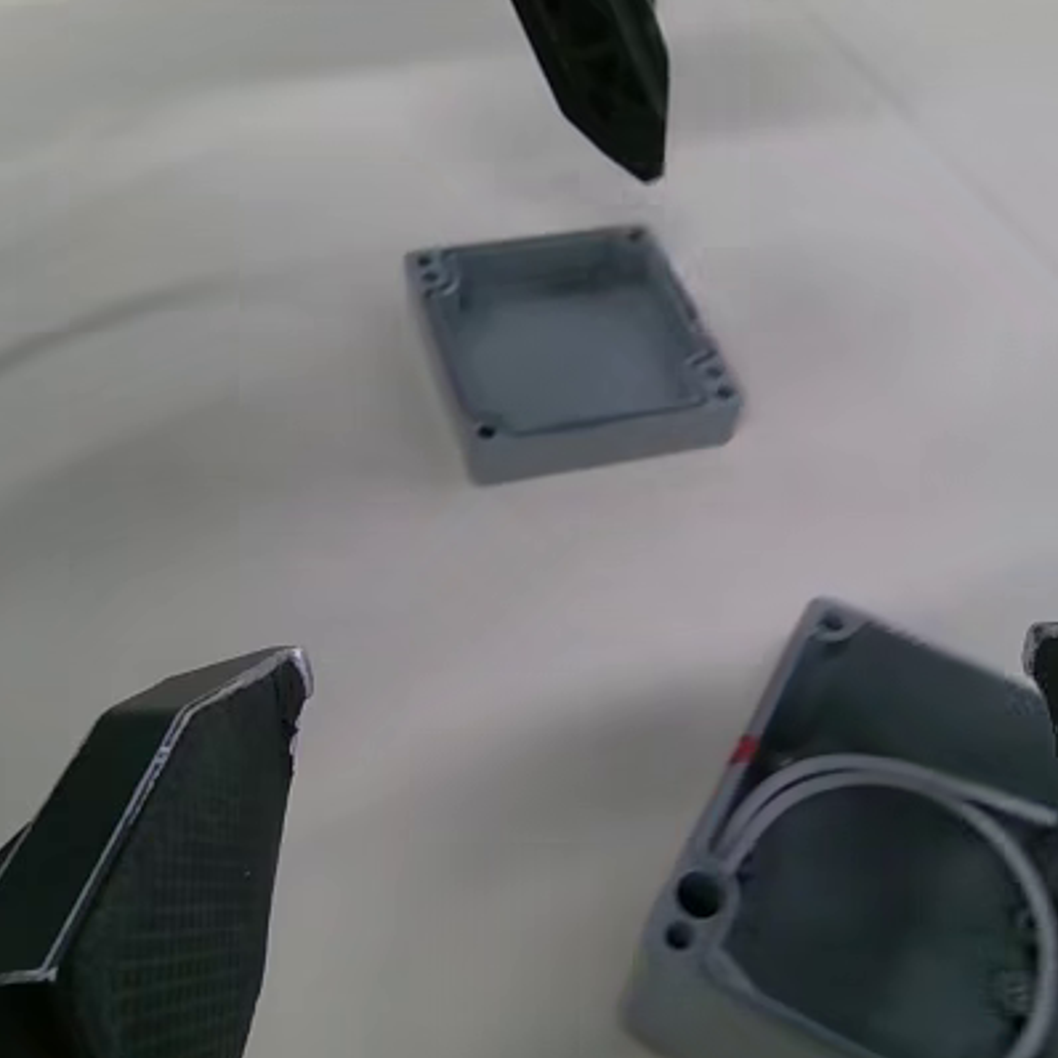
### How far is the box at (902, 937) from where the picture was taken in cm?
18.9 cm.

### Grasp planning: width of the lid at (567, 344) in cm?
7.3 cm.

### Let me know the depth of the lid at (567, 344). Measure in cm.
27.5 cm.

